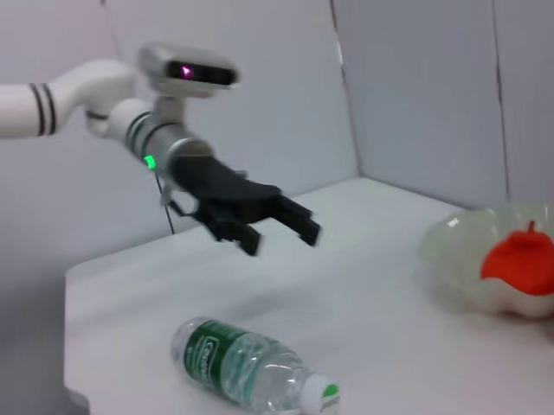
I'd like to know which is nearer the camera: the plate at (459, 252) or the bottle at (247, 367).
the bottle

Do you think pixel (67, 379) or pixel (497, 298) is closer to the camera?
pixel (497, 298)

How far into the scene is the orange at (519, 260), counting from the camera?
around 50.7 cm

Give me the depth of pixel (252, 334).
around 46.9 cm

Judging from the image, how far is the bottle at (247, 367) from the orange at (519, 260)?
around 27.9 cm

